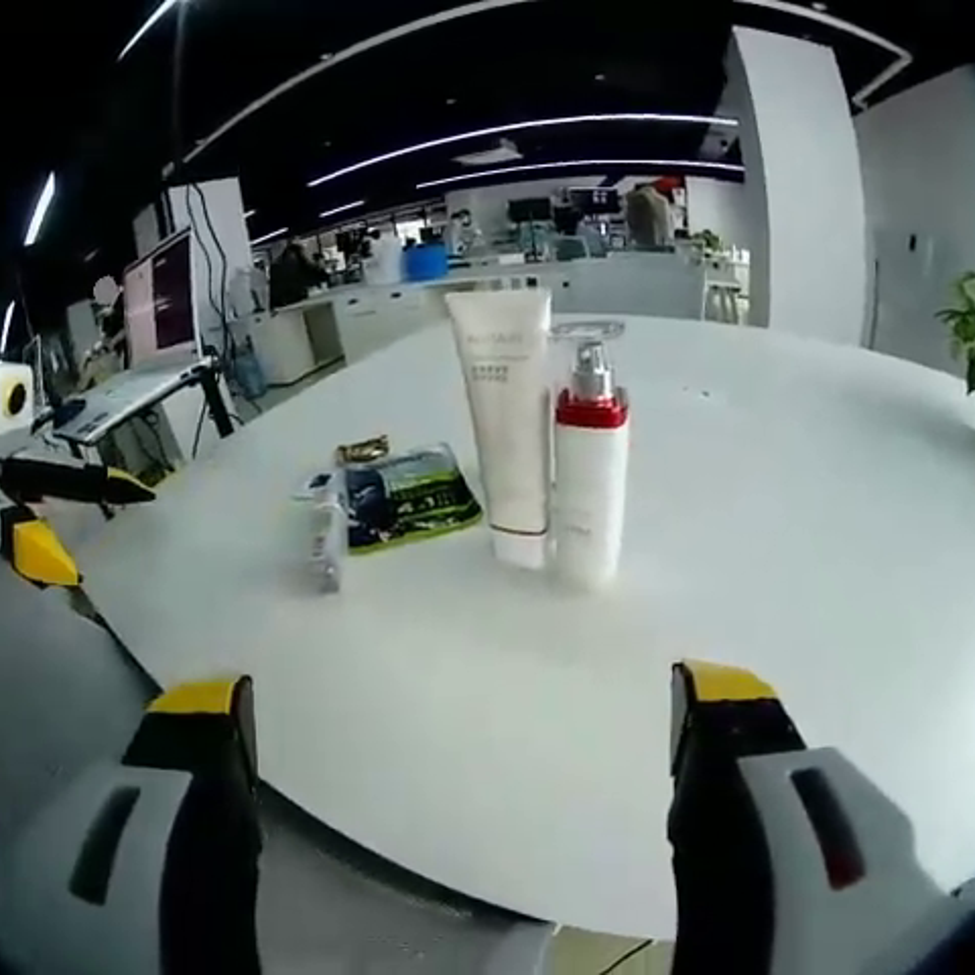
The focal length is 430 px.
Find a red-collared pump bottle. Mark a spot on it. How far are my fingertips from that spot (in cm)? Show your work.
Where the fingertips would meet: at (496, 659), depth ~ 12.8 cm
Red-collared pump bottle: at (590, 484), depth ~ 22.8 cm
Forward = object depth - fingertip depth = 22.8 - 12.8 = 10.0 cm
Right of the fingertips ~ 5.9 cm
Down from the fingertips ~ -5.6 cm
Total distance = sqrt(forward**2 + right**2 + down**2) = sqrt(10.0**2 + 5.9**2 + (-5.6)**2) = 12.9 cm
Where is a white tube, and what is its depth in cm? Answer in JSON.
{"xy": [500, 423], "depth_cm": 24.7}
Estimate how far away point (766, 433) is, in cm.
40.3
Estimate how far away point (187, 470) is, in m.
0.56
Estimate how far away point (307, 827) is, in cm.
15.3
